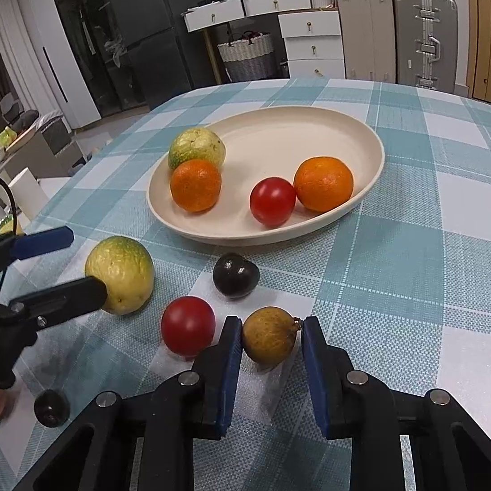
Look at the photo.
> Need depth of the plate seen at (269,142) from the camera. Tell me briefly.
Approximately 25.8 cm.
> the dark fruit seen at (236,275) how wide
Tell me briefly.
It measures about 2.5 cm.
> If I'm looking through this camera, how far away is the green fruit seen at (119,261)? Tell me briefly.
Roughly 13.8 cm from the viewpoint.
